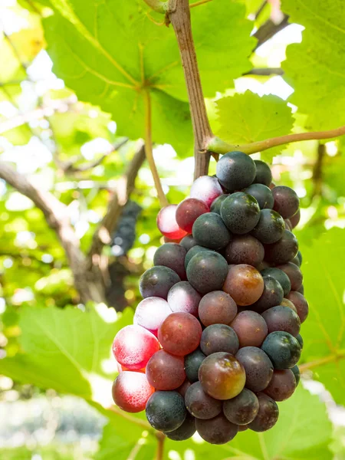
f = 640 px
**Find which of the spot at [305, 90] and the dark purple grape at pixel [216, 429] lies farther from the camera.**
The spot at [305, 90] sits farther back.

**Which has the larger depth value, the grape bunch at pixel [218, 310] or the green leaf at pixel [253, 119]?**
Looks like the green leaf.

**need distance the vine stem at pixel [150, 150] to the ripening grape at pixel [221, 376]**
Roughly 8.5 inches in a straight line.

**Quick check: how far is the grape bunch at pixel [218, 310] from the pink grape at pixel [134, 346]?**
approx 1.8 inches

**Given the vine stem at pixel [150, 150] and the pink grape at pixel [134, 346], return the one closer to the camera.**
Pretty sure it's the pink grape.

**I need to know: is the ripening grape at pixel [221, 376] over 7.9 inches from the camera?**
Yes.

